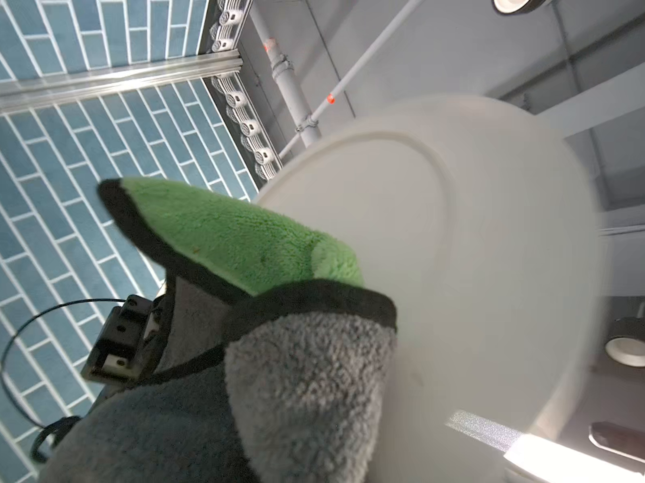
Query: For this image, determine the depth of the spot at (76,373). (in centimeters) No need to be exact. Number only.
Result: 49
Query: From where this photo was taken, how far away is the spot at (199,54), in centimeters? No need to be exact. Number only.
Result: 69
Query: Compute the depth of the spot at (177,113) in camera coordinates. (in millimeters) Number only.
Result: 669
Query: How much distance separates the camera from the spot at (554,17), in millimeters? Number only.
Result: 1653
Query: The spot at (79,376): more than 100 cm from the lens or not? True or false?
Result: false
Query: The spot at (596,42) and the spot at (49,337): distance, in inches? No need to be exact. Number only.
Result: 100
